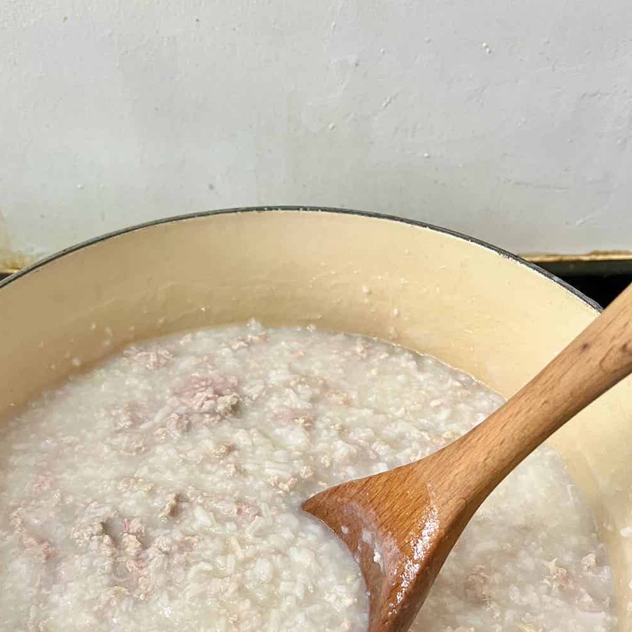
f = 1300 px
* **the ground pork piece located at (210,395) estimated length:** 2.4 cm
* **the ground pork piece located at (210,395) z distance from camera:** 49.7 cm
